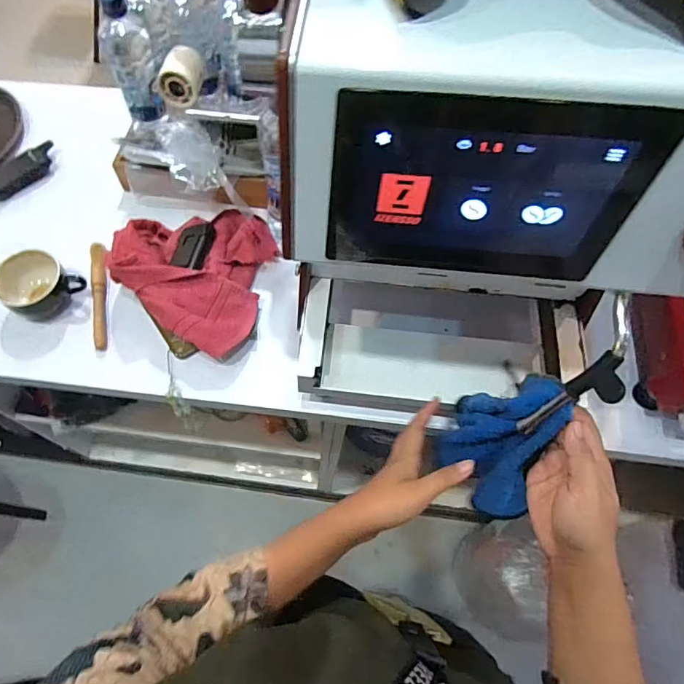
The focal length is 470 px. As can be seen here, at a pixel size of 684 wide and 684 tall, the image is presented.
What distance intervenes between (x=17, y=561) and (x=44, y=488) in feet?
0.76

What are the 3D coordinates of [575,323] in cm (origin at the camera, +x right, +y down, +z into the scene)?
(26.9, -2.0, 58.7)

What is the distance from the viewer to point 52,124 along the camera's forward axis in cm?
82.1

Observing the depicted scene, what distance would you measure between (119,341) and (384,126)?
510 mm

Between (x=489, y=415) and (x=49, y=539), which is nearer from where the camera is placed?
(x=489, y=415)

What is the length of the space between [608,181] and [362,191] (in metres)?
0.15

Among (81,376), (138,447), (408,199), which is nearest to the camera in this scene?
(408,199)

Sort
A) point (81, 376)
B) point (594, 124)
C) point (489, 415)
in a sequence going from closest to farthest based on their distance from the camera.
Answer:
1. point (594, 124)
2. point (489, 415)
3. point (81, 376)

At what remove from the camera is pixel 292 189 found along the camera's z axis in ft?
1.06

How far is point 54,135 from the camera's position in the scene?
0.80 m

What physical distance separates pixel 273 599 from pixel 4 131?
99.2 centimetres

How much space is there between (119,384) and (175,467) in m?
0.81

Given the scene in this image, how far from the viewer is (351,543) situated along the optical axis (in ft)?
1.46

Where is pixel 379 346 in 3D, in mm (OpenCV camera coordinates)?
(44, 8, 596)

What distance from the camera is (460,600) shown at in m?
1.26

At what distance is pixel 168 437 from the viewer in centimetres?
103.6

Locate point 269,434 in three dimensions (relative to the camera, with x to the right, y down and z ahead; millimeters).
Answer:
(-164, 205, 1005)

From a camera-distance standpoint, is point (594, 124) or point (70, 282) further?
point (70, 282)

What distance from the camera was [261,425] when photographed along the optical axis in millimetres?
1003

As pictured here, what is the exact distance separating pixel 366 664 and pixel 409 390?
327 mm

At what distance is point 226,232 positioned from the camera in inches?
27.49

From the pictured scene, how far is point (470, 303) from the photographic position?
68.5cm

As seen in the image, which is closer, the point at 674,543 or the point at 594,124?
the point at 594,124
